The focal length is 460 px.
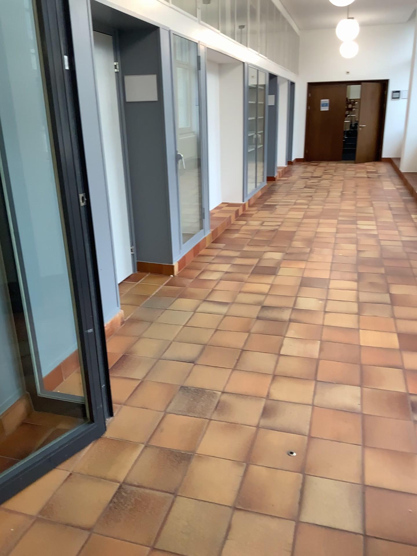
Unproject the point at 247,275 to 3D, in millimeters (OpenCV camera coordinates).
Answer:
(380, 37, 4383)

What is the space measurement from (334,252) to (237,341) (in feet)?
7.25

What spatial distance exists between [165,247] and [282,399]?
7.49ft

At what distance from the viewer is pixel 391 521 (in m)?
1.76

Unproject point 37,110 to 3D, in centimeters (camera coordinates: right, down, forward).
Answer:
(-83, -78, 224)

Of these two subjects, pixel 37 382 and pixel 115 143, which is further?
pixel 115 143

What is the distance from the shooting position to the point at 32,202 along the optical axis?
244 cm

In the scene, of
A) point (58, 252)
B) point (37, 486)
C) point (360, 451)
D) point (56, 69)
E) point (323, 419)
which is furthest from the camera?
point (58, 252)

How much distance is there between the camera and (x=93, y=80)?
2941mm

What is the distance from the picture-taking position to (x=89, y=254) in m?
2.12

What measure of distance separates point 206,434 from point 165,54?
3140 mm

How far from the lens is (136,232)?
4.47 metres

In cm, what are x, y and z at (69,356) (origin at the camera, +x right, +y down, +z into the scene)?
(-85, 52, 283)

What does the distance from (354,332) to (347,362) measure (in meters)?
0.44

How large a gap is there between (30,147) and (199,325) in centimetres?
173

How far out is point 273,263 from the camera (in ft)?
15.4

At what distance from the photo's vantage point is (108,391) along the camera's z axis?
2.57 m

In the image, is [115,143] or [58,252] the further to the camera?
[115,143]

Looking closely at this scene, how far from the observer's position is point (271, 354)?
300cm

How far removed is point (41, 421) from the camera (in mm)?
2410

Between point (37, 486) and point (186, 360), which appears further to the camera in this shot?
point (186, 360)

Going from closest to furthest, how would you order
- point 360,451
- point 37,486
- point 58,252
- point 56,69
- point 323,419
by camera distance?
point 56,69 → point 37,486 → point 360,451 → point 323,419 → point 58,252

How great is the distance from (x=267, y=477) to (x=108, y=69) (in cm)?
348
